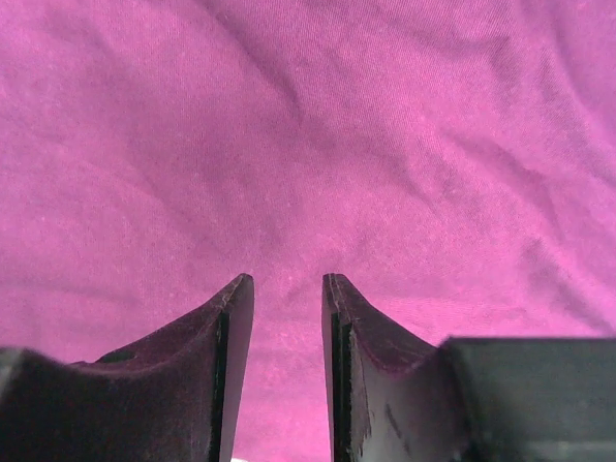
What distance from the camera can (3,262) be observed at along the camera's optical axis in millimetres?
203

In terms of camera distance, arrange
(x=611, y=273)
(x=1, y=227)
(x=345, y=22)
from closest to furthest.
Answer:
(x=345, y=22), (x=1, y=227), (x=611, y=273)

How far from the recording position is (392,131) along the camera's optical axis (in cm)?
17.1

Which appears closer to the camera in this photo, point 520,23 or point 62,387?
point 62,387

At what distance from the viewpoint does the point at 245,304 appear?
131mm

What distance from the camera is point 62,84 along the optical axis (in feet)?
0.509

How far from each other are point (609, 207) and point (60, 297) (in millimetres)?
286

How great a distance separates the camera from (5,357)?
0.032m

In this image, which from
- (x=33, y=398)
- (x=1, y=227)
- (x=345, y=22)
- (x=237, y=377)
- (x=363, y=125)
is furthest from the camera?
(x=1, y=227)

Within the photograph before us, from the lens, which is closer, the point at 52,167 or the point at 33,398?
the point at 33,398

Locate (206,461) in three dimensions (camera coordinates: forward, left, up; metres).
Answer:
(0.078, 0.020, -0.045)

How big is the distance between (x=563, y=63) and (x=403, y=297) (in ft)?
0.433

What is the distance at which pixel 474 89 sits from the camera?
16.2 cm

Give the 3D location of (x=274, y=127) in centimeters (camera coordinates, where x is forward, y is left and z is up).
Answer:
(16.8, 1.4, 4.3)

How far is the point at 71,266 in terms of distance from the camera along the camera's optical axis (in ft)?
0.676

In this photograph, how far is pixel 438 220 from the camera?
19.8 cm

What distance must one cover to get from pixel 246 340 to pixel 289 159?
0.081m

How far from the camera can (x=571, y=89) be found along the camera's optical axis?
163mm

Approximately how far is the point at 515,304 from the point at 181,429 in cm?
22.1

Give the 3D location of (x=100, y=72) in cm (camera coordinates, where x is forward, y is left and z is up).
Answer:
(15.3, 7.9, 6.0)

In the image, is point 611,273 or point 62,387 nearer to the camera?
point 62,387

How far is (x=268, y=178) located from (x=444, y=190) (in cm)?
8.2

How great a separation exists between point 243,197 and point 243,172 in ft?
0.043
